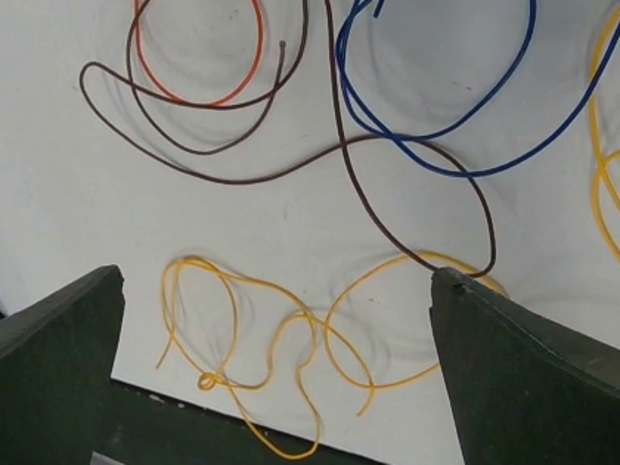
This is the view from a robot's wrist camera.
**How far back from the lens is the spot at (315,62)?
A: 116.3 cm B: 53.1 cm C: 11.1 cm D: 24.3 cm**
D

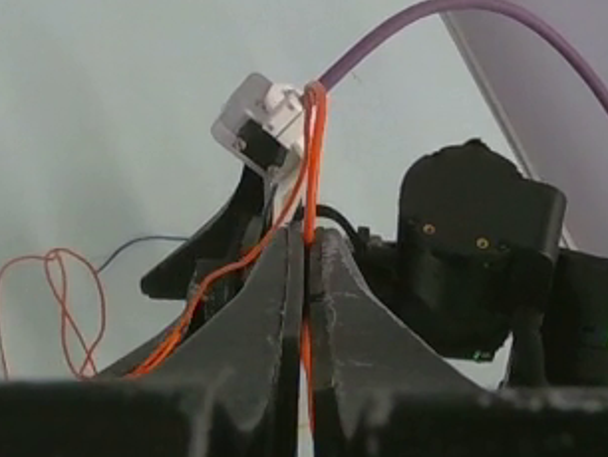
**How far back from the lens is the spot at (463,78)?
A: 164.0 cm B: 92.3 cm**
B

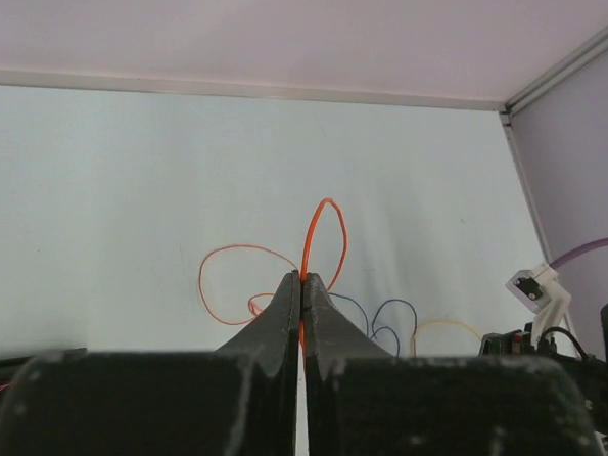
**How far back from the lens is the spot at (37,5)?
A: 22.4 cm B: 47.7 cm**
B

